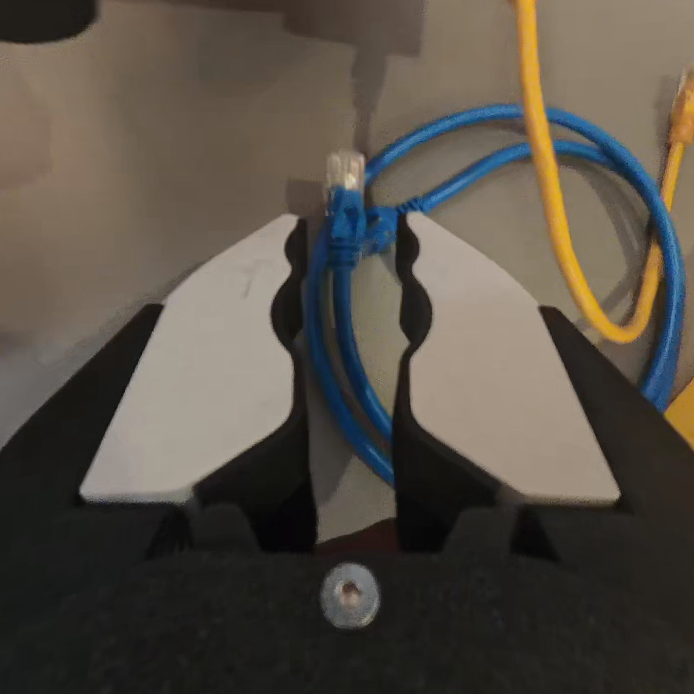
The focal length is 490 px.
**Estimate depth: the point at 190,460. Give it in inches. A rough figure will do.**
3 inches

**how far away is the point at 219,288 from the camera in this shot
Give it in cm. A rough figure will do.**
10 centimeters

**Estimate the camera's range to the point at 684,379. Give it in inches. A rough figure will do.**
8 inches

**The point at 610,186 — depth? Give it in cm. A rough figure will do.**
21 centimeters

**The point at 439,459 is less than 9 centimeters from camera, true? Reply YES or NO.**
YES

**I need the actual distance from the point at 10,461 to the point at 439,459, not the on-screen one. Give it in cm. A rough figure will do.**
6 centimeters

